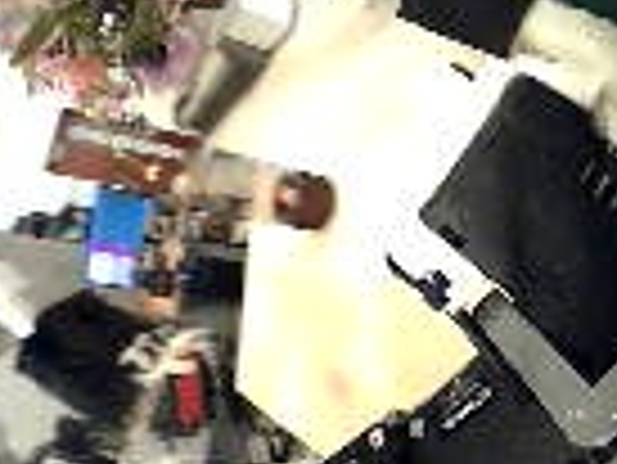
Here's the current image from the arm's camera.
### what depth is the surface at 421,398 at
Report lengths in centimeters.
45 centimeters

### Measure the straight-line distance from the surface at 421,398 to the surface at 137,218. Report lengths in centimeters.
209 centimeters

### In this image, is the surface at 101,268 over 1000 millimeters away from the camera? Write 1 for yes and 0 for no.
1

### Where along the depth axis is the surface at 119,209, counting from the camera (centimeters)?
200 centimeters

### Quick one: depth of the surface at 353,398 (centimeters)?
56 centimeters

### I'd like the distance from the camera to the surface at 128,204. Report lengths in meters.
2.02 meters

